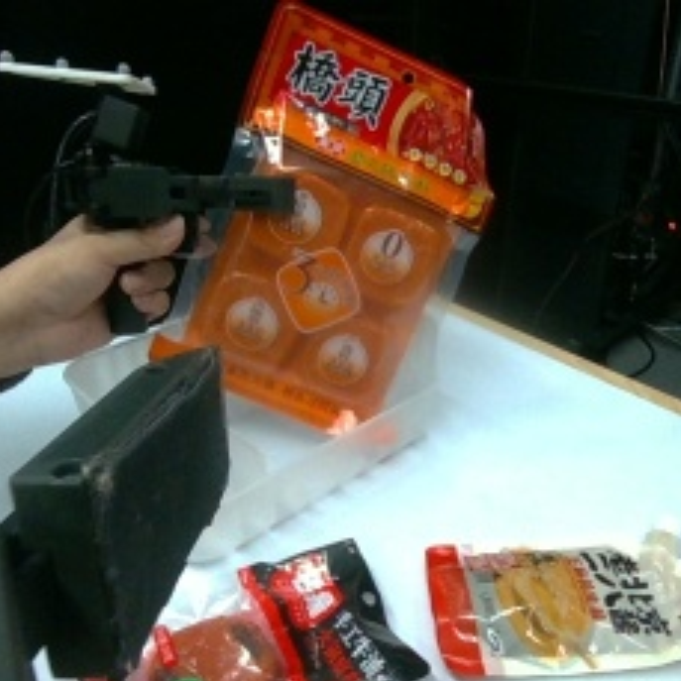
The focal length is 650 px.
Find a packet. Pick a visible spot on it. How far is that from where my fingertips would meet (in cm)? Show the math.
Where the fingertips would meet: at (460, 393), depth ≈ 11.2 cm
Packet: at (602, 608), depth ≈ 35.0 cm
Forward = object depth - fingertip depth = 35.0 - 11.2 = 23.8 cm
Right of the fingertips ≈ 9.6 cm
Down from the fingertips ≈ 13.1 cm
Straight-line distance = √(forward² + right² + down²) = √(23.8² + 9.6² + 13.1²) = 28.8 cm
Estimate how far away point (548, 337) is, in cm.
181.7
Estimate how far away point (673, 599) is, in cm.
36.5
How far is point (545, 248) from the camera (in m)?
1.686
